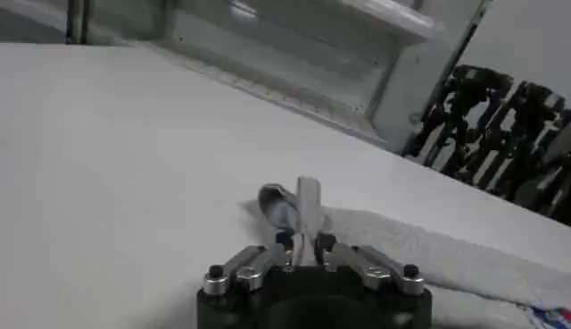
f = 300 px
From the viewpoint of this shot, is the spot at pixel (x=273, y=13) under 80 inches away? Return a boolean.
true

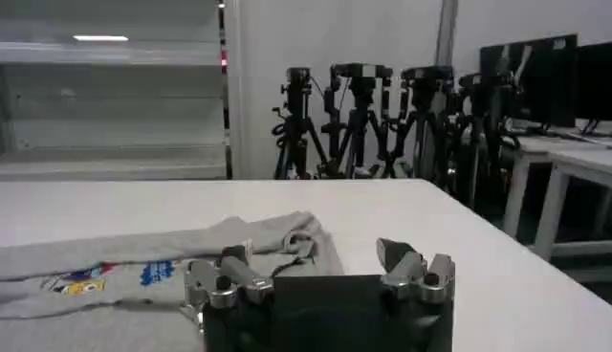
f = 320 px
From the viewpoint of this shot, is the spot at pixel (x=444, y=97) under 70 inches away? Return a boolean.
true

